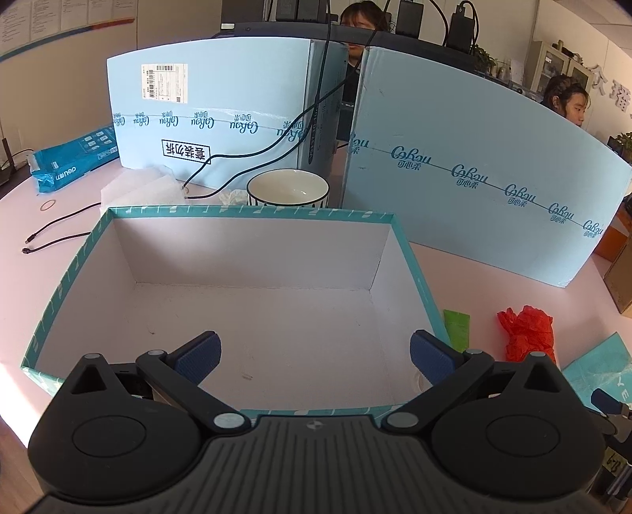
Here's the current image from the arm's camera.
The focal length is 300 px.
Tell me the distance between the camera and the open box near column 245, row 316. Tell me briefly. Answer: Maybe 318 millimeters.
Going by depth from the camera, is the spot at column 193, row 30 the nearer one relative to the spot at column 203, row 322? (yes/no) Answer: No
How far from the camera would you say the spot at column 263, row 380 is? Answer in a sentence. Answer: It's 268 millimeters away.
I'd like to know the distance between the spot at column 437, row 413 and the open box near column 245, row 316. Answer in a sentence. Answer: It comes to 278 millimeters.
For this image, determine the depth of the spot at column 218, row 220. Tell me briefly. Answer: Looks like 277 millimeters.
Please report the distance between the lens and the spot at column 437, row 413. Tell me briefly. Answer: Roughly 62 millimeters.
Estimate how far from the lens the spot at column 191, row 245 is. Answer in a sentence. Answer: Its depth is about 297 millimeters.
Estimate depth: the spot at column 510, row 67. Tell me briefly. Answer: Around 2306 millimeters.
